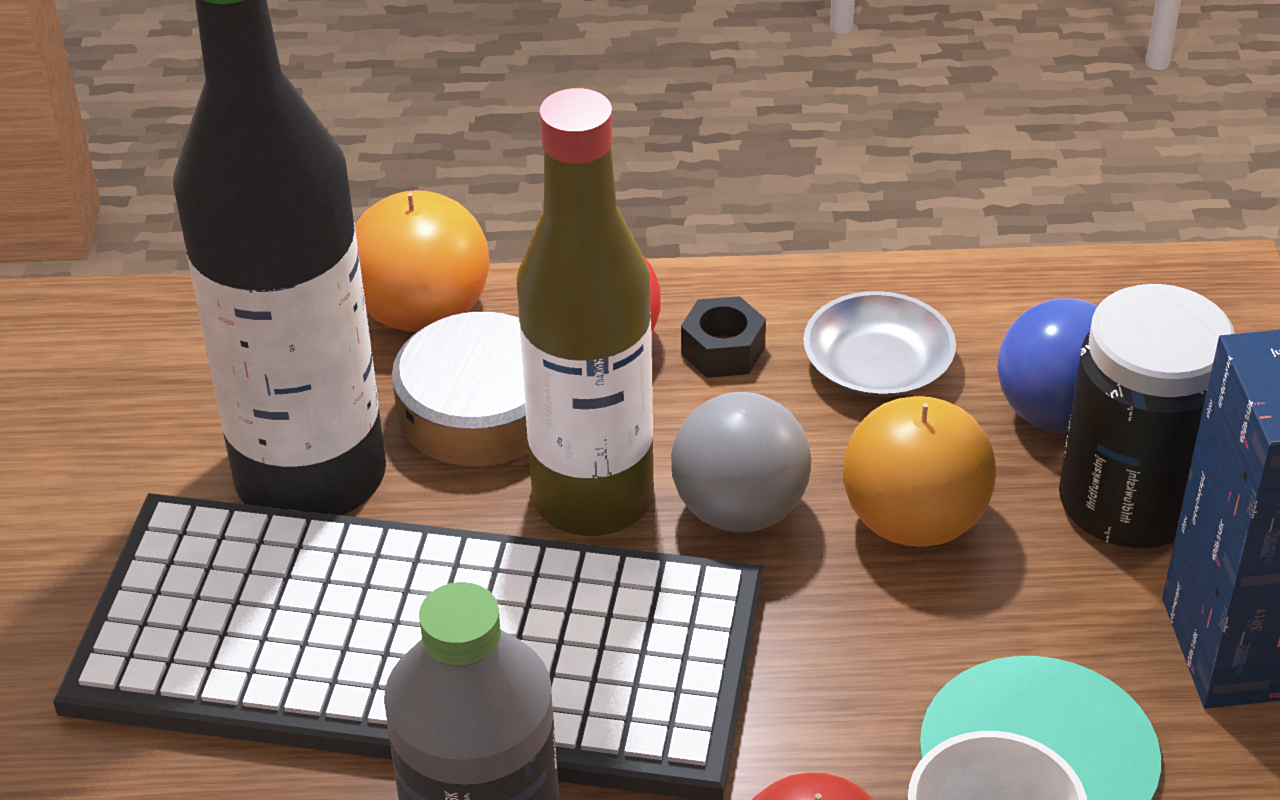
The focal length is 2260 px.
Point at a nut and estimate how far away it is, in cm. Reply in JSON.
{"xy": [725, 323], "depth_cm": 118.2}
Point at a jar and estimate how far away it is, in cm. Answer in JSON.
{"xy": [1138, 412], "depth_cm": 100.8}
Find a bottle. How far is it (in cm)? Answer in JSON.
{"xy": [470, 707], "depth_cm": 85.2}
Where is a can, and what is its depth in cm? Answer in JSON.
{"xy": [463, 390], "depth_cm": 111.0}
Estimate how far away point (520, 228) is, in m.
2.48
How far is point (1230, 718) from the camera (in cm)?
100.0
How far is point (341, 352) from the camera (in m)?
1.03
